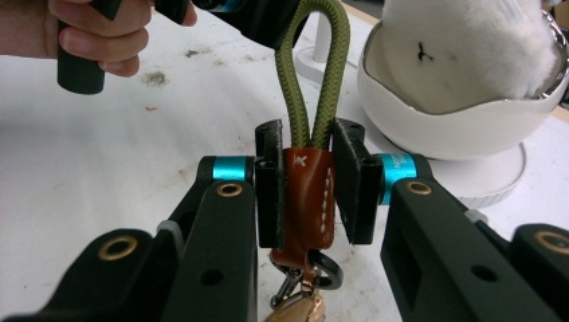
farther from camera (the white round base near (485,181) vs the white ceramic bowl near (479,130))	the white round base
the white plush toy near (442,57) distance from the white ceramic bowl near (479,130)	62 mm
